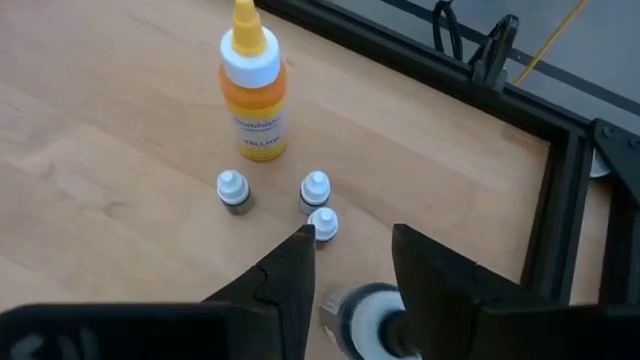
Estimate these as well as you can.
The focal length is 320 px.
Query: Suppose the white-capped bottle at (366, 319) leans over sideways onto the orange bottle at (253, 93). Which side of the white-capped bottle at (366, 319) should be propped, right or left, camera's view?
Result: left
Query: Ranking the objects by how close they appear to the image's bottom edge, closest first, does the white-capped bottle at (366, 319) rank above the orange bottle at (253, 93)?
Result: yes
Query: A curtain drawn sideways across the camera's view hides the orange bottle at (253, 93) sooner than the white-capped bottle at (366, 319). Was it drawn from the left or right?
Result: left
